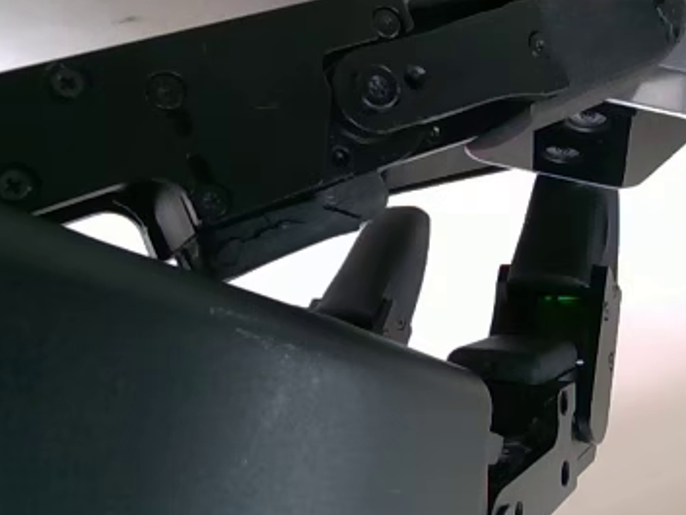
1. Estimate the camera's range to point x=208, y=162.
8.4 cm.
2. does point x=422, y=0 exceed 20 cm in distance from the camera
(Y/N)
N.
3. Is point x=296, y=26 less than 20 cm away from where the picture was taken? (Y/N)
Y.
